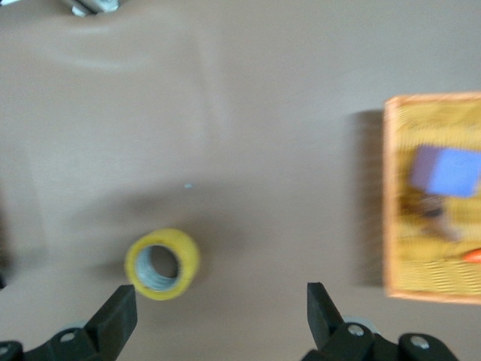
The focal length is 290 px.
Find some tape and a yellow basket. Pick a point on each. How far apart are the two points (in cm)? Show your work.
Tape: at (159, 287), depth ≈ 48.7 cm
Yellow basket: at (426, 268), depth ≈ 44.3 cm
Offset across the image ≈ 42.5 cm
Depth offset = 48.7 − 44.3 = 4.4 cm
Distance = √(offset across the image² + depth offset²) = √(42.5² + 4.4²) = 42.7 cm
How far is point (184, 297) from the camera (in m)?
0.52
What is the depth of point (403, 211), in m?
0.45
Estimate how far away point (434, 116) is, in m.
0.41
